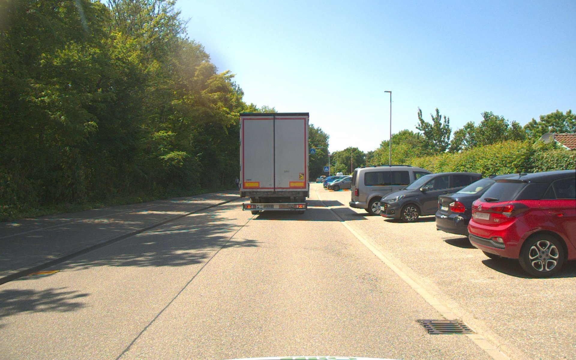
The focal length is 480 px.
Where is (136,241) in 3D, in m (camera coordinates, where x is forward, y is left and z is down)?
(12.34, 3.97, 1.57)

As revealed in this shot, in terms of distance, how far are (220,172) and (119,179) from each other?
3361 centimetres

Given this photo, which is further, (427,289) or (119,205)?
(119,205)

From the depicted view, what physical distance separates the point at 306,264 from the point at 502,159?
14596mm

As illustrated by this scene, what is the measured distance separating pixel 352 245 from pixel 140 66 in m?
18.0

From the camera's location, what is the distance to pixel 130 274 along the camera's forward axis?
25.5ft

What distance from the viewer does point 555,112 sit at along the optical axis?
38.5m

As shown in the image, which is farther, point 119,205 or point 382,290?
point 119,205

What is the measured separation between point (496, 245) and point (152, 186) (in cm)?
2810

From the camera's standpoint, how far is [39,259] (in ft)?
31.1

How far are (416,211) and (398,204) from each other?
601 millimetres

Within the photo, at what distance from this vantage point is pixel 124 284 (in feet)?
23.4

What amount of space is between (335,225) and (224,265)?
24.3 feet

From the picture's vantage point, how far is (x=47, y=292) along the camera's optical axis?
264 inches

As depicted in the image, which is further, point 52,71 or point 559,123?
point 559,123

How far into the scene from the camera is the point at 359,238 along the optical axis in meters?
12.2

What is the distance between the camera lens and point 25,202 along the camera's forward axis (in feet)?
59.0

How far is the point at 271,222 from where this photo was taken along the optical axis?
641 inches

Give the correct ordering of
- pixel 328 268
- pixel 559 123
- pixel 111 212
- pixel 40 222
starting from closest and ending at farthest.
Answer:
pixel 328 268
pixel 40 222
pixel 111 212
pixel 559 123

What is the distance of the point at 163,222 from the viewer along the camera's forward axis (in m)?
17.7

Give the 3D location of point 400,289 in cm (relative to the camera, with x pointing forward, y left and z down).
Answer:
(685, -152, 152)

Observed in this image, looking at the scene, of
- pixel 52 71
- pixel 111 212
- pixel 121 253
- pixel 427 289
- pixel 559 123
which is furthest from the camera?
pixel 559 123

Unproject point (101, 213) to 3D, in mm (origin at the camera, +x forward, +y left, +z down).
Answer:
(19214, 7575, 1389)
